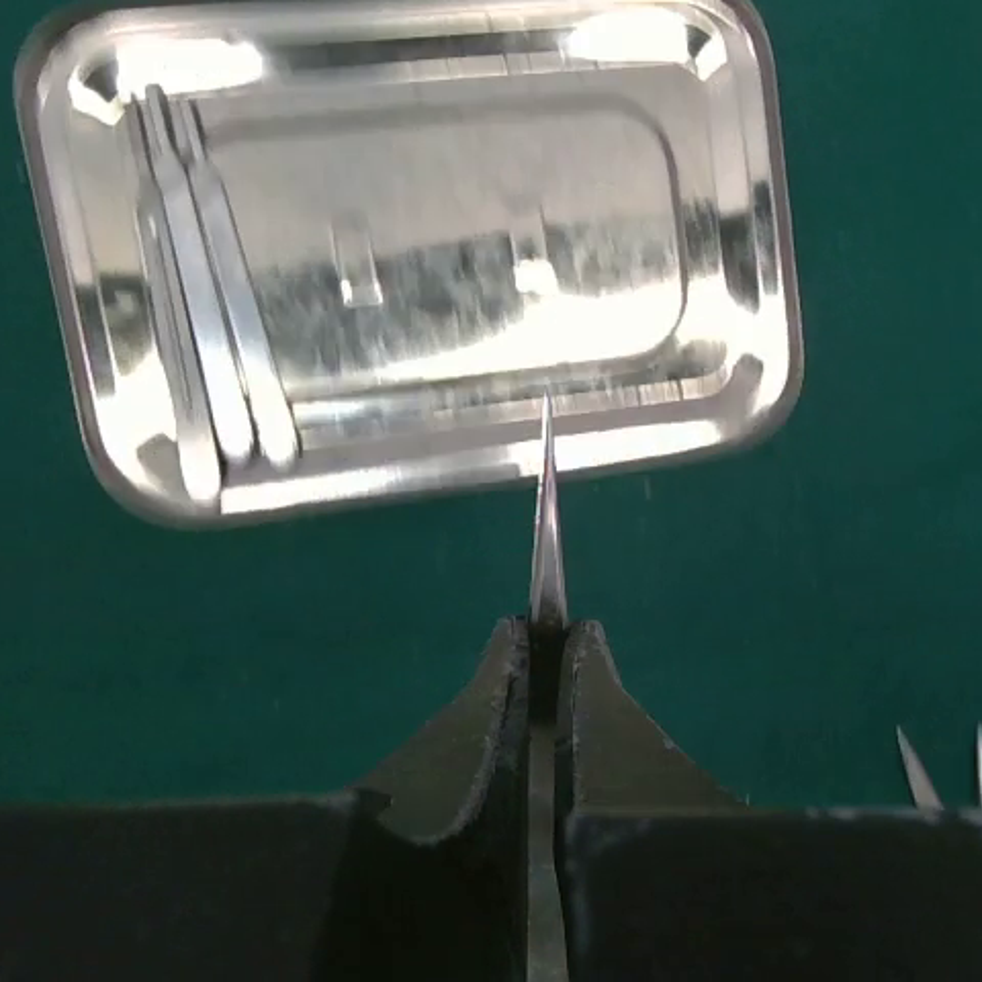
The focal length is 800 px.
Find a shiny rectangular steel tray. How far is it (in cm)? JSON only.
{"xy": [346, 230], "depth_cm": 27.0}
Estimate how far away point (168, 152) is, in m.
0.259
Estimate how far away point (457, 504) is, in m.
0.283
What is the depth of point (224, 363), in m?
0.267
